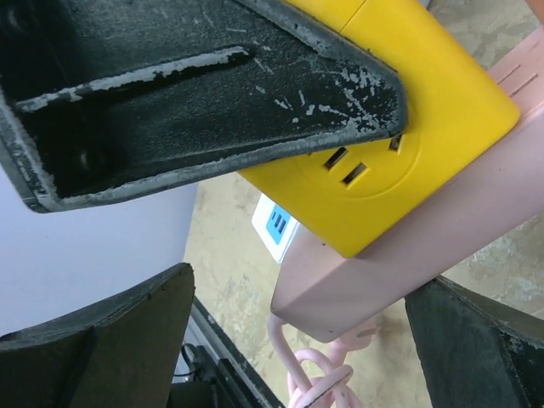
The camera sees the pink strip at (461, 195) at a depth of 9.2 cm.
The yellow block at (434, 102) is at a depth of 7.8 cm.
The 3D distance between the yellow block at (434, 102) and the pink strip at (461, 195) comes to 2.8 cm.
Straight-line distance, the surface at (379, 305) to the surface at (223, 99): 8.2 cm.
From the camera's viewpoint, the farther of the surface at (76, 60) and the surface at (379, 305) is the surface at (379, 305).
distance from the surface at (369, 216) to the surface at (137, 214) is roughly 63.2 cm
